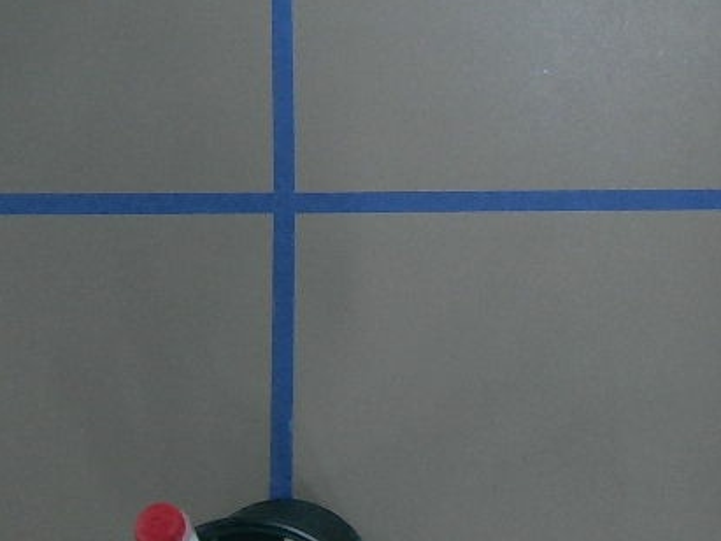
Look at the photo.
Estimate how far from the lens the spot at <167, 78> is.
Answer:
Around 395 millimeters
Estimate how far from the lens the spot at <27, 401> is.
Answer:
Around 371 millimeters
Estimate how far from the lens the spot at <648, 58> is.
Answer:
Around 388 millimeters
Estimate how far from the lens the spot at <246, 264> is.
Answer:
Around 378 millimeters
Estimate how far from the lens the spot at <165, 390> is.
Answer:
Around 369 millimeters
